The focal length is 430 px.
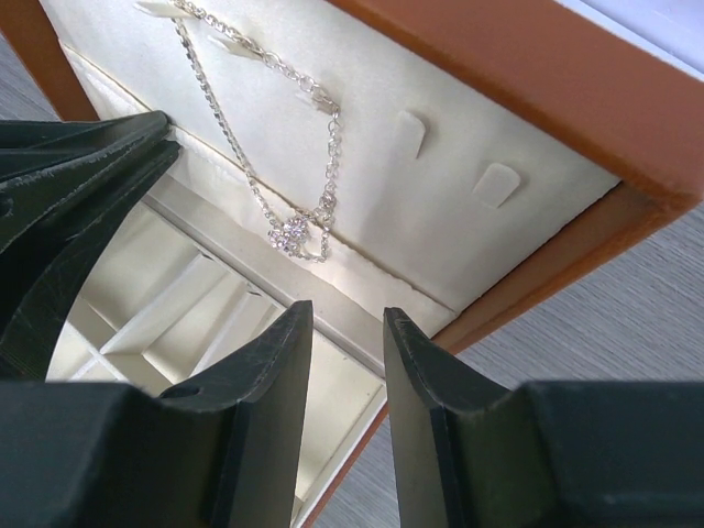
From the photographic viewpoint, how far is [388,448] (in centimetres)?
27.0

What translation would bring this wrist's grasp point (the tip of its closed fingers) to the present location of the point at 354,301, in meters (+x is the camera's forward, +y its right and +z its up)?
(0.066, 0.003, -0.001)

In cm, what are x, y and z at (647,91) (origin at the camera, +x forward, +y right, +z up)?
(7.5, 5.2, 3.0)

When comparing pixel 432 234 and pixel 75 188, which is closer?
pixel 432 234

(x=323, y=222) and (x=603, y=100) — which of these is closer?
(x=603, y=100)

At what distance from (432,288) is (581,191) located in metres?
0.079

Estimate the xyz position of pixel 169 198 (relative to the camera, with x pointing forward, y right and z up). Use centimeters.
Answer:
(23.0, -9.8, 3.5)

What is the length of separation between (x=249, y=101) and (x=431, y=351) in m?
0.102

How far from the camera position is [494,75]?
8.1 cm

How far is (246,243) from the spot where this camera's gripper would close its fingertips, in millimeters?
95

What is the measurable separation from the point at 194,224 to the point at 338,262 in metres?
0.086

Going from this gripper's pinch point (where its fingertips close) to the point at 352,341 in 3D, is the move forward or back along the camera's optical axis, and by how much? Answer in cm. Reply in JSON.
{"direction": "forward", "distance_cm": 6.5}

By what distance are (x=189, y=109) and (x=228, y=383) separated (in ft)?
0.440

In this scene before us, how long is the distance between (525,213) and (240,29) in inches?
3.58

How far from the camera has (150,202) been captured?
0.232m

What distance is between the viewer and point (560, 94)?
78mm

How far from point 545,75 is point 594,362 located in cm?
22.9

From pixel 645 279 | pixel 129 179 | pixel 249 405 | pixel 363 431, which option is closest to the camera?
pixel 249 405

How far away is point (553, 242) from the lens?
108mm

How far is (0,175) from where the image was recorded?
0.534 ft

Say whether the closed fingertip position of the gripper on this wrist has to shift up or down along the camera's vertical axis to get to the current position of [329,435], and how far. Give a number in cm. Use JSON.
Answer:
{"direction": "down", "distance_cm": 8.9}

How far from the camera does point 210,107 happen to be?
16.1 cm

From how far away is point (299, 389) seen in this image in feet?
0.385

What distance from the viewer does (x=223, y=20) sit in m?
0.119

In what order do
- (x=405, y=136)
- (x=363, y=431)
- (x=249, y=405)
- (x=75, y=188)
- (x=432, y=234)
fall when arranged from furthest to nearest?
1. (x=363, y=431)
2. (x=75, y=188)
3. (x=432, y=234)
4. (x=405, y=136)
5. (x=249, y=405)

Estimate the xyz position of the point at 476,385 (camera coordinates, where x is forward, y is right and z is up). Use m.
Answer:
(0.079, 0.023, -0.022)
